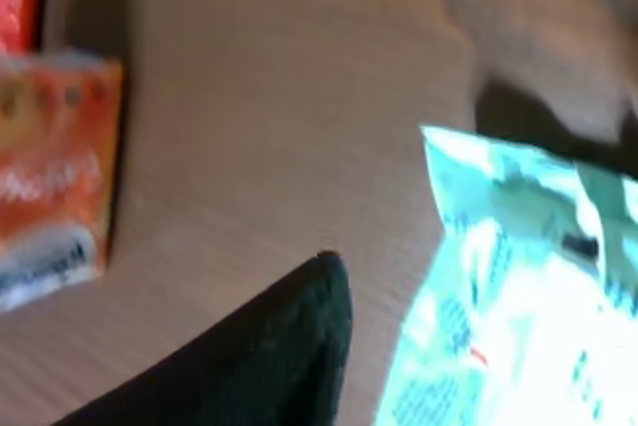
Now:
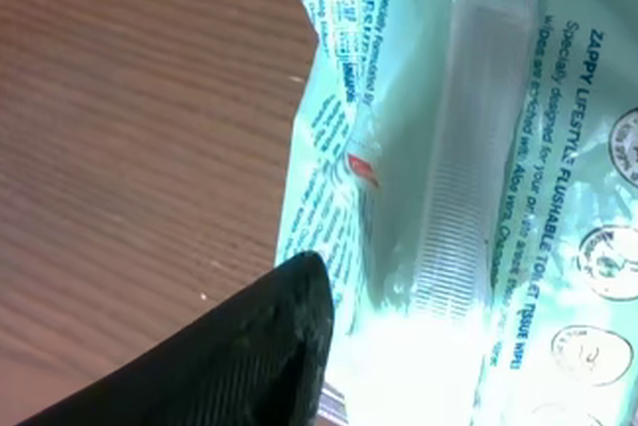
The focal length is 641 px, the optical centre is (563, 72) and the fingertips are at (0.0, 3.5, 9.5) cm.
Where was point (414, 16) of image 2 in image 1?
[525, 266]
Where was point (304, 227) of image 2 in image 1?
[417, 381]
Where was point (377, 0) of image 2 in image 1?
[503, 255]
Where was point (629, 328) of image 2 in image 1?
out of view
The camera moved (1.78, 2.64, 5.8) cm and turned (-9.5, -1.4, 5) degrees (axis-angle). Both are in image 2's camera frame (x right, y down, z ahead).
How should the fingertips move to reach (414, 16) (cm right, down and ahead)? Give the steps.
In image 1: (525, 266)
Lens distortion: small
Corrected for the turn = (525, 266) rotated by (9.5, 1.4, -5) degrees = (554, 156)
Disparity in x = 554 - 414 = 140 px
Pixels from centre = 554 - 563 = -9 px
Depth = (focal length · move right - pixels from centre · move ahead) / disparity = (641 · 1.78 - (-9) · 5.8) / 140 = (1140.98 - (-52.2)) / 140 = 1193.18 / 140 = 8.5 cm
Right of the camera = (x - centre x) · depth / focal length = (414 - 563) · 8.5 / 641 = -2.0 cm
Down from the camera = (y - centre y) · depth / focal length = (16 - 72) · 8.5 / 641 = -0.7 cm
Offset = (right, down, depth) - fingertips = (-2.0, -0.7, 8.5) - (0.0, 3.5, 9.5) = (-2.0, -4.2, -1.0) cm
If I closed now, would that point be between the fingertips? no
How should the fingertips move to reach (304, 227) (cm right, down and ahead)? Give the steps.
In image 1: (417, 381)
Lens distortion: small
Corrected for the turn = (417, 381) rotated by (9.5, 1.4, -5) degrees = (463, 268)
Disparity in x = 463 - 304 = 159 px
Pixels from centre = 463 - 563 = -100 px
Depth = (focal length · move right - pixels from centre · move ahead) / disparity = (641 · 1.78 - (-100) · 5.8) / 159 = (1140.98 - (-580)) / 159 = 1720.98 / 159 = 10.8 cm
Right of the camera = (x - centre x) · depth / focal length = (304 - 563) · 10.8 / 641 = -4.4 cm
Down from the camera = (y - centre y) · depth / focal length = (227 - 72) · 10.8 / 641 = 2.6 cm
Offset = (right, down, depth) - fingertips = (-4.4, 2.6, 10.8) - (0.0, 3.5, 9.5) = (-4.4, -0.9, 1.3) cm
If I closed now, would that point be between the fingertips? no
